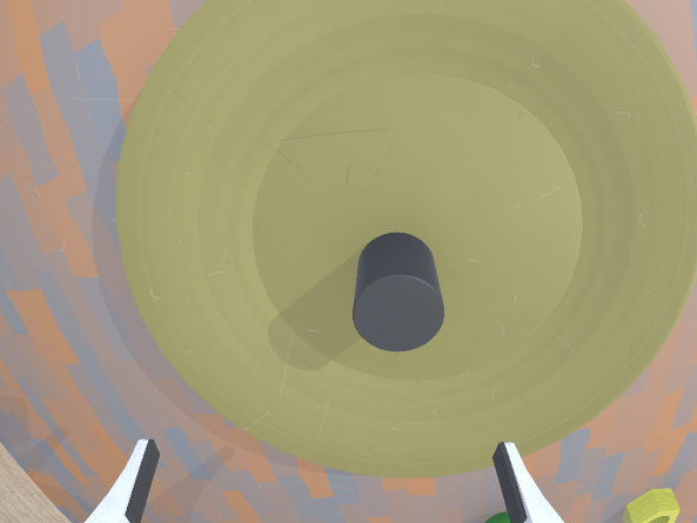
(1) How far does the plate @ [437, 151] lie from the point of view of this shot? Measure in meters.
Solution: 0.153 m from the camera.
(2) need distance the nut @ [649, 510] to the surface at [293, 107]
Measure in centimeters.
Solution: Close to 33.5 cm.
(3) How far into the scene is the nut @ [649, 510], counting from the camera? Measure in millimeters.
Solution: I'd say 233 mm.
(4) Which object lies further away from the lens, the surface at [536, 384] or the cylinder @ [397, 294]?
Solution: The farther one is the surface at [536, 384].
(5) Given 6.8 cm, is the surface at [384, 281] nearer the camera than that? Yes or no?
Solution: No
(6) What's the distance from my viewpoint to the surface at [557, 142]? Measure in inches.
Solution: Roughly 5.8 in from the viewpoint.
